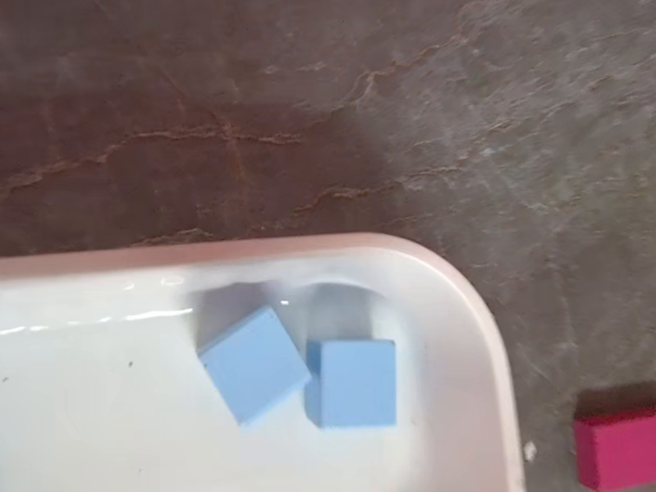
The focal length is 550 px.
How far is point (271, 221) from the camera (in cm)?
23.4
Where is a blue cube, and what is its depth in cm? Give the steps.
Location: (350, 397)
Opposite edges: (310, 384), (395, 383)
Size in pixels = sqrt((395 - 310)^2 + (384 - 383)^2) = 85 px
Real size ≈ 3.1 cm
Distance from the camera = focal length * real size / size in pixels = 550 * 3.1 / 85 = 20.1 cm
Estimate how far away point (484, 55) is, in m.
0.274
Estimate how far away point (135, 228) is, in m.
0.217
